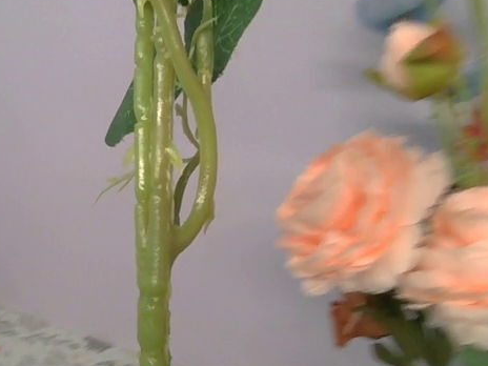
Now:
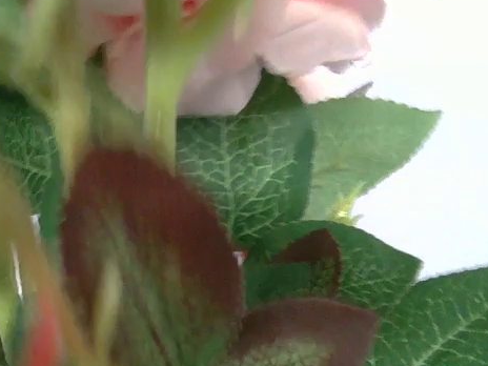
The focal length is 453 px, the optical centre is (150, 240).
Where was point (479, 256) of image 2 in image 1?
out of view
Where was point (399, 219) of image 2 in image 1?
out of view
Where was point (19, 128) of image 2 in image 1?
out of view
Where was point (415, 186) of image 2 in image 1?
out of view
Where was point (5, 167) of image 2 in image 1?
out of view
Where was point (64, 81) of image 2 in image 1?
out of view
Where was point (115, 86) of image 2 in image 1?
out of view
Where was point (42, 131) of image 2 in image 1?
out of view
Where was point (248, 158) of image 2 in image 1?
out of view
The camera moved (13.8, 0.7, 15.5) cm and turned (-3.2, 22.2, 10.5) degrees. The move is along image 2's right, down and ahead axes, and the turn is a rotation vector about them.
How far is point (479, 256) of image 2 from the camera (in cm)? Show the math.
In image 1: out of view, so can't triangulate
Estimated depth ≈ 39.9 cm
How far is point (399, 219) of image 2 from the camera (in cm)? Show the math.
In image 1: out of view, so can't triangulate
Estimated depth ≈ 38.8 cm
